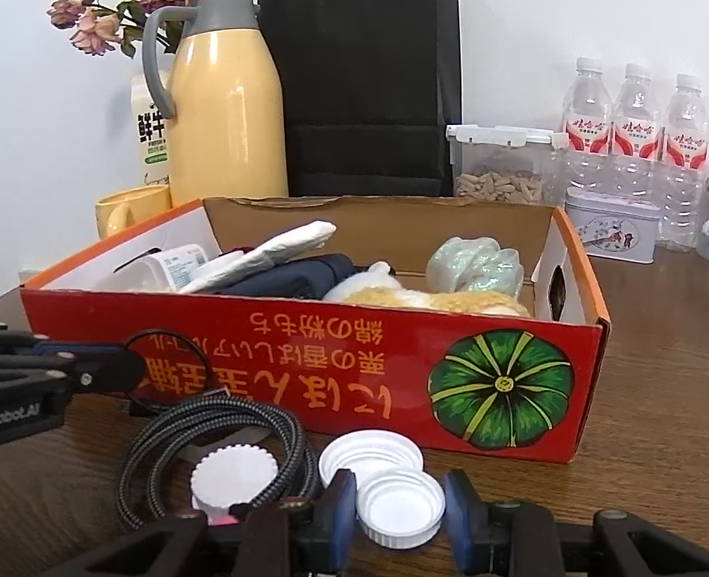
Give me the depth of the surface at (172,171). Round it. 21 inches
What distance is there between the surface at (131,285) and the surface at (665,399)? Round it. 13 inches
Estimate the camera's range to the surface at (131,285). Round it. 12 inches
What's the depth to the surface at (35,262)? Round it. 45 inches
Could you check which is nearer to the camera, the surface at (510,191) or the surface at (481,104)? The surface at (510,191)
